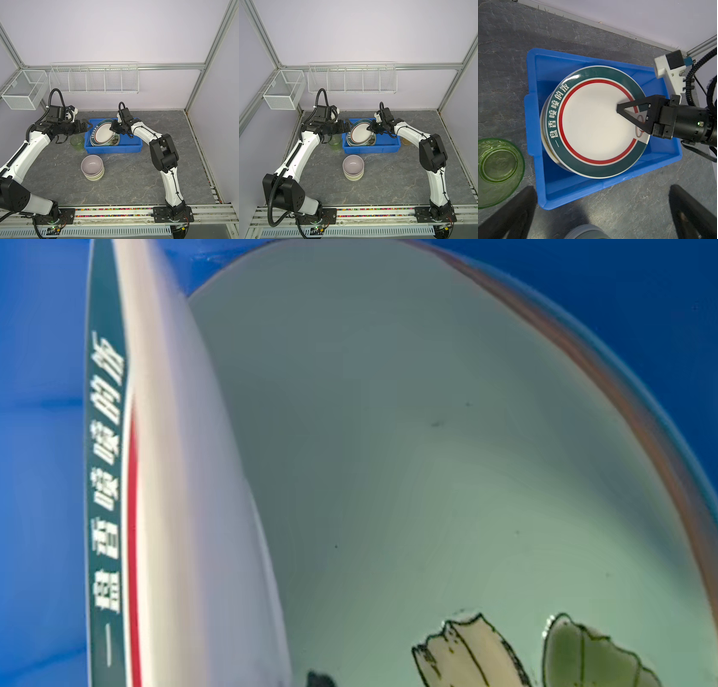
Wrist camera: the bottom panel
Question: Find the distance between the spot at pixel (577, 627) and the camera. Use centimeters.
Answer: 13.6 centimeters

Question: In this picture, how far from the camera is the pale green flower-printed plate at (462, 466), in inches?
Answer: 5.9 inches

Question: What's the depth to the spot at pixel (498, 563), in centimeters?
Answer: 14.8 centimeters

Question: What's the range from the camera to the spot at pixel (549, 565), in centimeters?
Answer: 13.7 centimeters

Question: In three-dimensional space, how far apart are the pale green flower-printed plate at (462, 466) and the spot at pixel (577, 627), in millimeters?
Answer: 39 millimeters

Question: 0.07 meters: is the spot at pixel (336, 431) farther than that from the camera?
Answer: yes

